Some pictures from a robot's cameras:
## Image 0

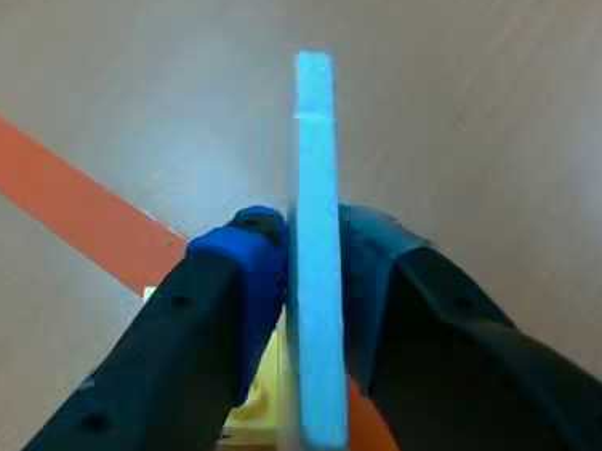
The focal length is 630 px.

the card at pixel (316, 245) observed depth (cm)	8.8
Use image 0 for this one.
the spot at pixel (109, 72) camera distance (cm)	20.1
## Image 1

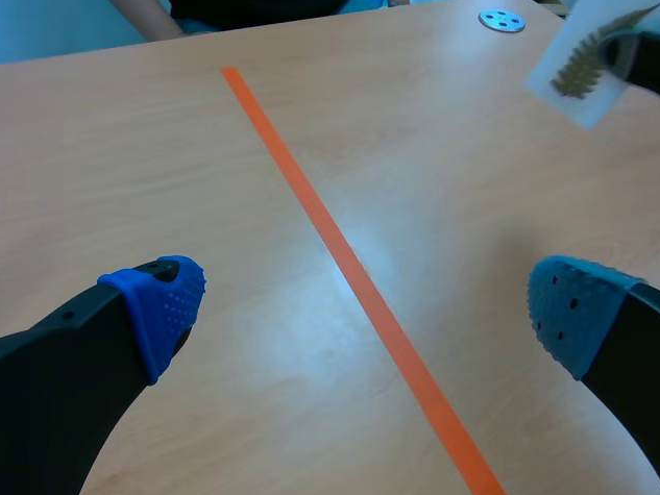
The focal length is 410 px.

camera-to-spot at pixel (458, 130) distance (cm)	46.2
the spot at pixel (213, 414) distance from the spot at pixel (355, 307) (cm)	13.0
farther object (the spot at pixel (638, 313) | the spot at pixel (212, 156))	spot at pixel (212, 156)
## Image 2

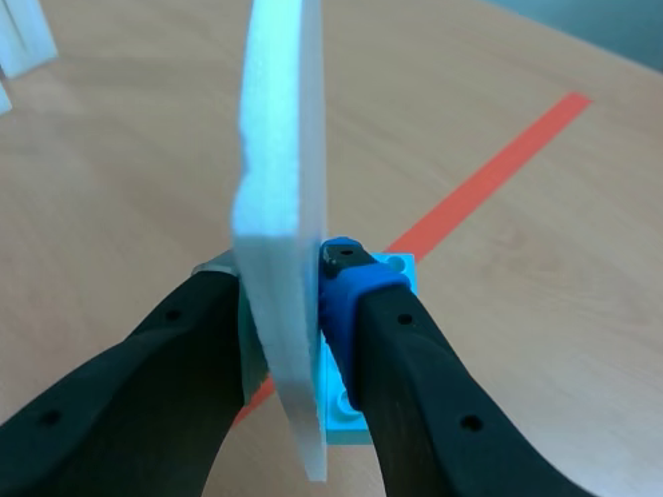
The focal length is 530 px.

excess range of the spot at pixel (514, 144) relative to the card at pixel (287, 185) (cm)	31.8
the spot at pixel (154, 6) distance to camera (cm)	51.1
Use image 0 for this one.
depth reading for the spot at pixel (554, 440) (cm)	6.1
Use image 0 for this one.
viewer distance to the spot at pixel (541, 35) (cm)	20.0
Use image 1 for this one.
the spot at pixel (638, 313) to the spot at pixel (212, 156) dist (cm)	39.5
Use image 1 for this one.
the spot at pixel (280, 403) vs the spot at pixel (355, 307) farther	spot at pixel (355, 307)
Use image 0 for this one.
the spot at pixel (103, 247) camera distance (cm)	17.4
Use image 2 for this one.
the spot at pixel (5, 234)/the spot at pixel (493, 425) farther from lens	spot at pixel (5, 234)
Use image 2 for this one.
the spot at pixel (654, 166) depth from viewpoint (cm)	37.7
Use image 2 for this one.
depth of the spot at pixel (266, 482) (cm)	22.7
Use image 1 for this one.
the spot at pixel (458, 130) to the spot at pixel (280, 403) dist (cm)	34.9
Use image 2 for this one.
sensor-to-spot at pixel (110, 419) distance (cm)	6.7
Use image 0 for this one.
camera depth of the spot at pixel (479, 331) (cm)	7.5
